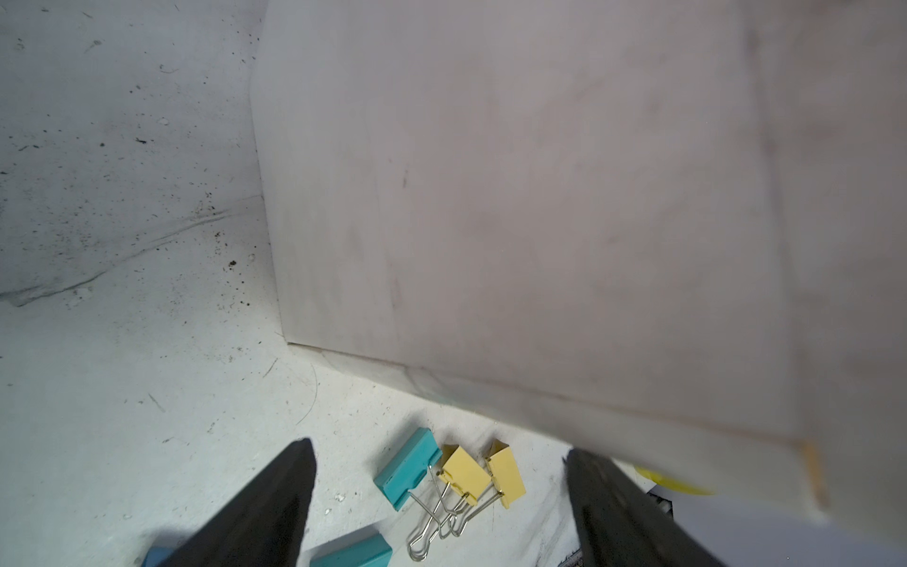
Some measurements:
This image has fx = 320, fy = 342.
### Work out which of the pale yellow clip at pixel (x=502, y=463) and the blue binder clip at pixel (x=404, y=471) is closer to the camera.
The blue binder clip.

